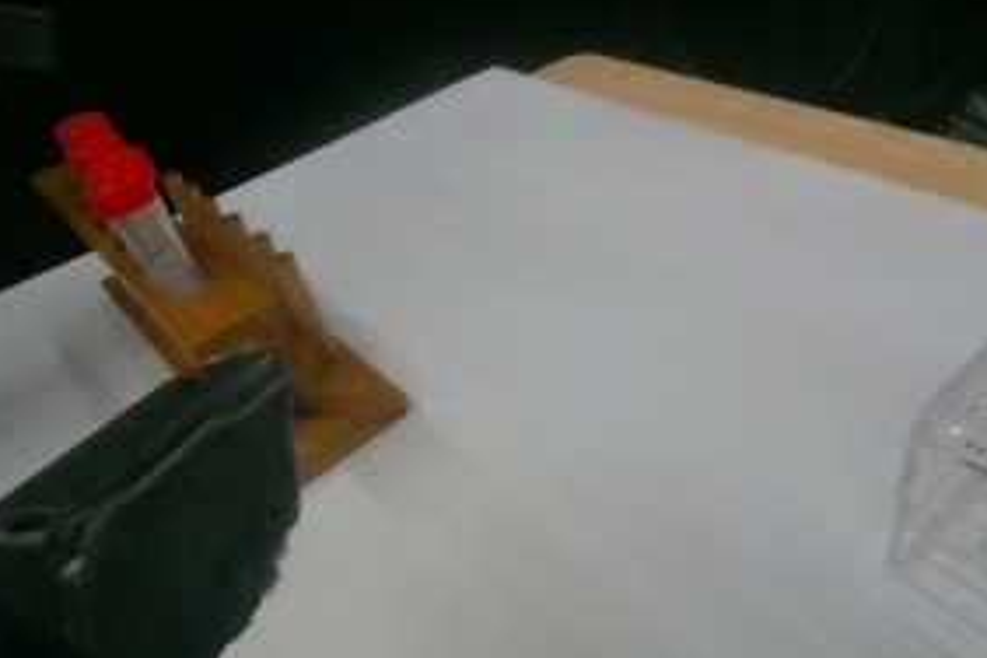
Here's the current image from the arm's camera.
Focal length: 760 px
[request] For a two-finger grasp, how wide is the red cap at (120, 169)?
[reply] 0.024 metres
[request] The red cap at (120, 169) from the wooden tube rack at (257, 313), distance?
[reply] 0.071 metres
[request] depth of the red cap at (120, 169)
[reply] 0.273 metres
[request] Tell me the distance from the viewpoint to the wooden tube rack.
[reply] 0.276 metres
